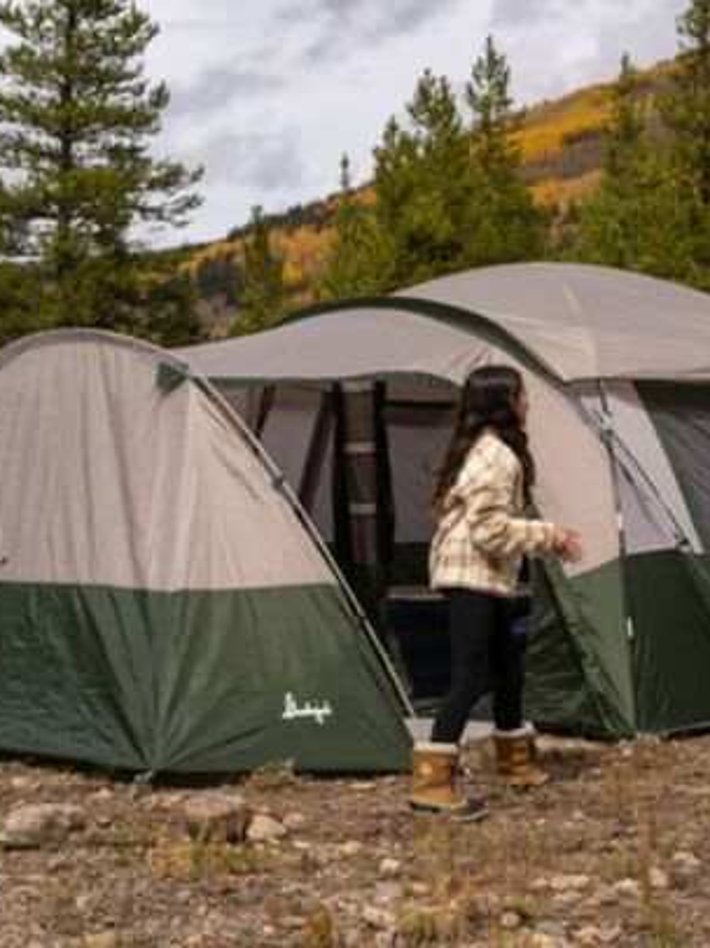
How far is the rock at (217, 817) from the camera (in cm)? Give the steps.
Endpoints: (181, 814), (253, 814)
Real span ~ 26.0 cm
Apparent span = 253 - 181 = 72 px
Focal length ~ 1670 px
Depth = focal length * real span / apparent span = 1670 * 26.0 / 72 = 603.1 cm
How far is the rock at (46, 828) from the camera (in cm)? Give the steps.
Endpoints: (0, 827), (85, 823)
Real span ~ 31.4 cm
Apparent span = sqrt((85 - 0)**2 + (827 - 823)**2) = 85 px
Depth = focal length * real span / apparent span = 1670 * 31.4 / 85 = 616.9 cm
